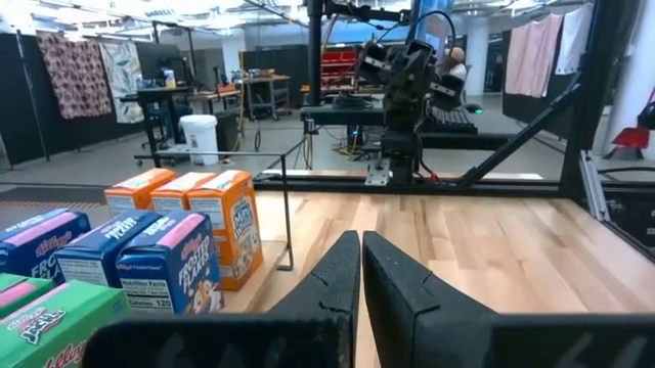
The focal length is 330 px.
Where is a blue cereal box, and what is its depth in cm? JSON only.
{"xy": [167, 265], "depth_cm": 23.4}
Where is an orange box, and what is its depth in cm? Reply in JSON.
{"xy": [126, 194], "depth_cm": 36.3}
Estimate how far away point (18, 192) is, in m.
3.374
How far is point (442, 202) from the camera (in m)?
0.719
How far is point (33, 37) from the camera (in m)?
4.256
